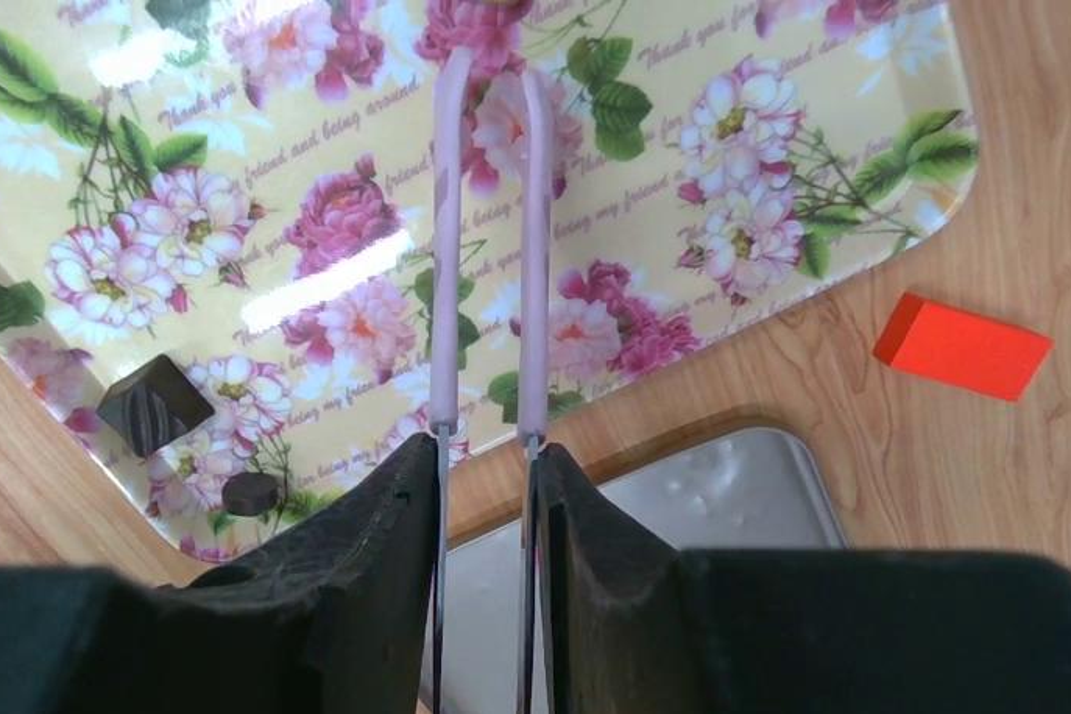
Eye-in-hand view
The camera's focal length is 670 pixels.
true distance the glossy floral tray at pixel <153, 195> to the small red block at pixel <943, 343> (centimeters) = 26.0
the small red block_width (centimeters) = 2.5
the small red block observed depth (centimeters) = 22.2
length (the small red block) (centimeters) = 5.3
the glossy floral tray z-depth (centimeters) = 20.6
